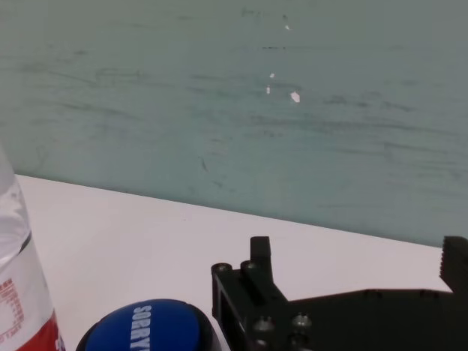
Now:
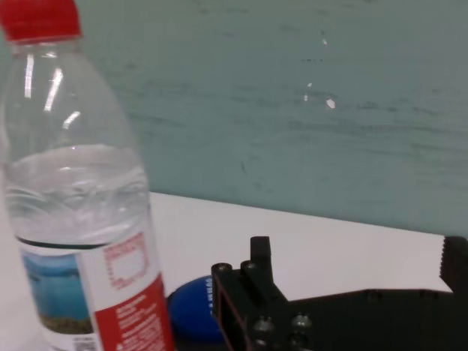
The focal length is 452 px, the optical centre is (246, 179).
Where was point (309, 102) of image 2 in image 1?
[272, 95]
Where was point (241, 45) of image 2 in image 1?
[196, 28]
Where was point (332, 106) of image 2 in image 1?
[297, 100]
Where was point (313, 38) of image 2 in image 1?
[274, 22]
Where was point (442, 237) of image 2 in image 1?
[416, 247]
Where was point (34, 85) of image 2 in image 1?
out of view
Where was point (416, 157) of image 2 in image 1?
[389, 158]
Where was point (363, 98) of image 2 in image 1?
[330, 92]
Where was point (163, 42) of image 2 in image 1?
[110, 24]
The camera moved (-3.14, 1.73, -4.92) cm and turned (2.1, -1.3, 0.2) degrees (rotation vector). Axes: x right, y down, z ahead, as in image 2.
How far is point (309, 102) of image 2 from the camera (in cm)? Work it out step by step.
In image 1: (272, 95)
Lens distortion: small
With the camera's turn undone = (272, 95) rotated by (-2.1, 1.3, -0.2) degrees = (282, 112)
Parallax in x = 282 - 309 = -27 px
Pixels from centre = 282 - 246 = 36 px
Depth = (focal length × move right - pixels from centre × move ahead) / parallax = (452 × (-3.14) - 36 × (-4.92)) / (-27) = (-1419.28 - (-177.12)) / (-27) = -1242.16 / (-27) = 46.0 cm
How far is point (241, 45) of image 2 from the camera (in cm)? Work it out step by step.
In image 1: (196, 28)
Lens distortion: small
With the camera's turn undone = (196, 28) rotated by (-2.1, 1.3, -0.2) degrees = (206, 47)
Parallax in x = 206 - 241 = -35 px
Pixels from centre = 206 - 246 = -40 px
Depth = (focal length × move right - pixels from centre × move ahead) / parallax = (452 × (-3.14) - (-40) × (-4.92)) / (-35) = (-1419.28 - 196.8) / (-35) = -1616.08 / (-35) = 46.2 cm
